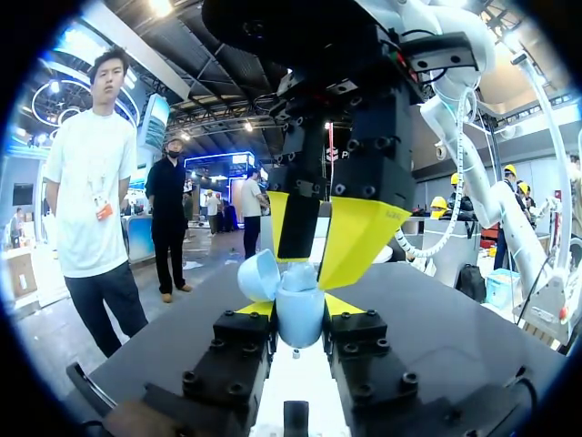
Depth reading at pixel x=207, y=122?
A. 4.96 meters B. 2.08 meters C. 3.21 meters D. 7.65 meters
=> A.
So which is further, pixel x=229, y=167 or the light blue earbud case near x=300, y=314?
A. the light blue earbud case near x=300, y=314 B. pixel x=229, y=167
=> B.
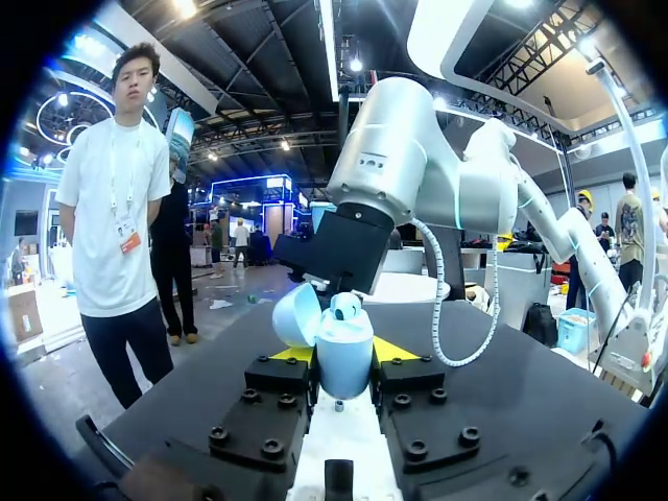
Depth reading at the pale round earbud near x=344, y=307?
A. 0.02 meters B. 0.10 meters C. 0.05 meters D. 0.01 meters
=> B.
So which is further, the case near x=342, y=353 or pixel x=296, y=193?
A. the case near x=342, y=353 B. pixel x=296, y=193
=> B.
